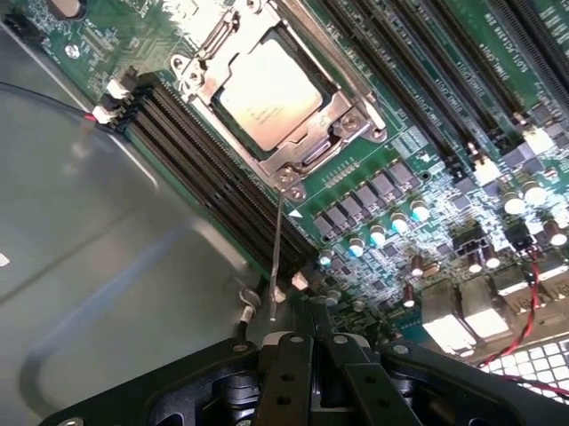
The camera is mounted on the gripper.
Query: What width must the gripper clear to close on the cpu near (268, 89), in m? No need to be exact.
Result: 0.04
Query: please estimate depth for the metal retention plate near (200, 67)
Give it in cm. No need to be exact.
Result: 18
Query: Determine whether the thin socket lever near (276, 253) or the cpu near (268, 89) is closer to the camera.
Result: cpu
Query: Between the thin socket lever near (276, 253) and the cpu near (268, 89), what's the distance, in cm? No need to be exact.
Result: 10
